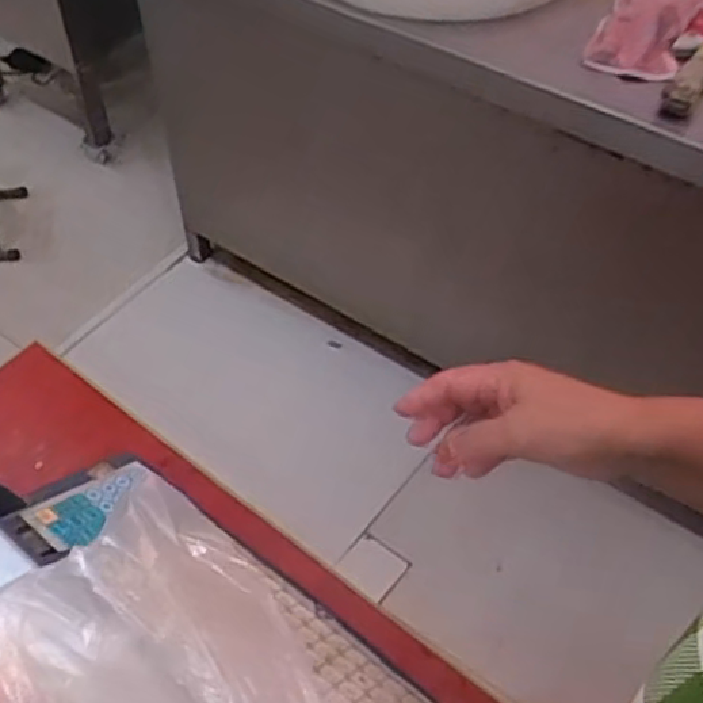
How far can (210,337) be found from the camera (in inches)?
70.45

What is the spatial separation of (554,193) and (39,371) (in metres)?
0.767

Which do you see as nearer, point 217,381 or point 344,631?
point 344,631

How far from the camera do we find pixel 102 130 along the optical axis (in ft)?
7.489

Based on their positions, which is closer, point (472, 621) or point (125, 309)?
point (472, 621)

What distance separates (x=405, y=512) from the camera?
152.4 centimetres

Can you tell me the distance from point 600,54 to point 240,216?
85.4 cm

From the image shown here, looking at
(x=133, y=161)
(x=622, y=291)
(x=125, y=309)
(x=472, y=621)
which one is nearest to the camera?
(x=622, y=291)

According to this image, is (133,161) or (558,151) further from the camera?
(133,161)

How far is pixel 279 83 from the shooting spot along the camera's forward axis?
1.513 metres

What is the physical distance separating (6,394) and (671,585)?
116.9cm

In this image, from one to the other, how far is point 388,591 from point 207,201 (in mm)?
918

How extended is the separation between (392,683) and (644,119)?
797 mm

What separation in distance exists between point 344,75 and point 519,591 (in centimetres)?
91.8

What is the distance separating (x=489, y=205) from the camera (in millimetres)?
1347

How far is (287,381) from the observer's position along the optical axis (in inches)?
74.14

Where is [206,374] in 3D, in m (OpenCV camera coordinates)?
(-0.315, 0.050, 1.850)

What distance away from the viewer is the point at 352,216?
1522 millimetres

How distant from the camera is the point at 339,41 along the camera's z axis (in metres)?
1.291

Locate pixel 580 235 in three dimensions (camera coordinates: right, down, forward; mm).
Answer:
(334, -169, 1316)

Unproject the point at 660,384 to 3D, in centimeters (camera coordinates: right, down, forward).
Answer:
(55.1, 6.1, 159.4)

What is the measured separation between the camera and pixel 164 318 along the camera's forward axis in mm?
1751

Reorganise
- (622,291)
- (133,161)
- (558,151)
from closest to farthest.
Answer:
1. (558,151)
2. (622,291)
3. (133,161)
